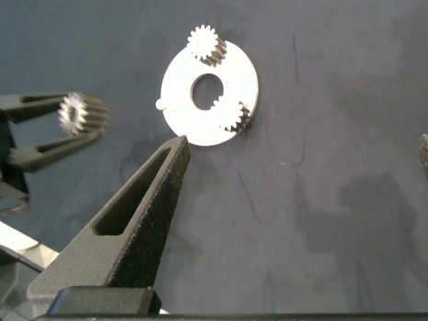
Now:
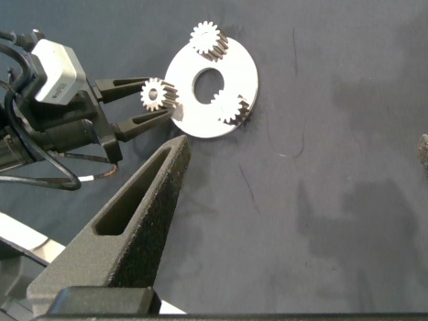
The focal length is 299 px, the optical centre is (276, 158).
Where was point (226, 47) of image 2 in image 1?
[225, 51]
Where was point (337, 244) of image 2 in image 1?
[339, 254]
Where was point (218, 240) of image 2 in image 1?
[218, 249]
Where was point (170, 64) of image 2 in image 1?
[166, 69]
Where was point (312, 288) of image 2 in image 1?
[314, 298]
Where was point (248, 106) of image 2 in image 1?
[249, 113]
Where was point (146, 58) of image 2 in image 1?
[142, 62]
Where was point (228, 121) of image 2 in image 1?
[229, 129]
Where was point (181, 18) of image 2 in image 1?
[177, 21]
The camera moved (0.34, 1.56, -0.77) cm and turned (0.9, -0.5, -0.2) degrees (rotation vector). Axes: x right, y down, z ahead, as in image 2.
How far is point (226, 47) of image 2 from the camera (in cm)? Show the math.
In image 1: (225, 51)
Lens distortion: small
With the camera's turn undone = (225, 51) rotated by (-0.9, 0.5, 0.2) degrees = (228, 56)
Shift in y = 56 − 47 = 9 px, too small to triangulate
Depth ≈ 38.7 cm
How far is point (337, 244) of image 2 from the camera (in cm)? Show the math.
In image 1: (339, 254)
Lens distortion: small
With the camera's turn undone = (339, 254) rotated by (-0.9, 0.5, 0.2) degrees = (342, 260)
Shift in y = 260 − 244 = 16 px
Pixels from centre = 260 − 158 = 102 px
Depth = (focal length × move down − pixels from centre × move ahead) ÷ shift = (299 × 1.56 − 102 × (-0.77)) ÷ 16 = (466.44 − (-78.54)) ÷ 16 = 544.98 ÷ 16 = 34.1 cm
